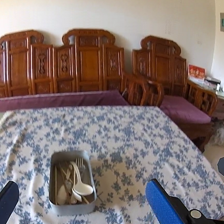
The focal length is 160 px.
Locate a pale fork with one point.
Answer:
[80, 162]

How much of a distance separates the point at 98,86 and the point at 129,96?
35.5 centimetres

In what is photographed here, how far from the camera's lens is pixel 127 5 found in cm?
143.9

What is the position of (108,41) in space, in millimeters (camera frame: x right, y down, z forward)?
(-8, -723, 1511)

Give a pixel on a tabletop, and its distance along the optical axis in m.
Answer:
[147, 142], 0.691 m

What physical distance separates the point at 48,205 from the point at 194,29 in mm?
2296

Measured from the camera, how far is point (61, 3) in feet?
4.23

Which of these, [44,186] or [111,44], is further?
[111,44]

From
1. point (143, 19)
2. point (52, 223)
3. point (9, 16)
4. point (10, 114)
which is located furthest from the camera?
point (143, 19)

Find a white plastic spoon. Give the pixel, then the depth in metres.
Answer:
(84, 189), 0.389 metres

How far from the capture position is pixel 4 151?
51.6cm

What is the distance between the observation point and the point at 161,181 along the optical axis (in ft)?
1.60

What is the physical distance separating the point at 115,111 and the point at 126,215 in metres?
0.65

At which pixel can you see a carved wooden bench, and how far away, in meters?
[57,70], 1.460 meters

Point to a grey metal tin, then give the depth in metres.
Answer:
(73, 206), 0.320 metres

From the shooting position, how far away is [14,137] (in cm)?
60.8

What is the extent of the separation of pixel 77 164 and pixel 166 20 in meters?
1.84

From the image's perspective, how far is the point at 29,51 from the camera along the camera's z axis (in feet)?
4.42

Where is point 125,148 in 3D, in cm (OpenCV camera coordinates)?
(5.5, 14.8, 63.3)

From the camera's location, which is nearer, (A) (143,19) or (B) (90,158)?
(B) (90,158)

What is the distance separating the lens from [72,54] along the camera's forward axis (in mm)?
1465

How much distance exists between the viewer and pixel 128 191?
439 mm
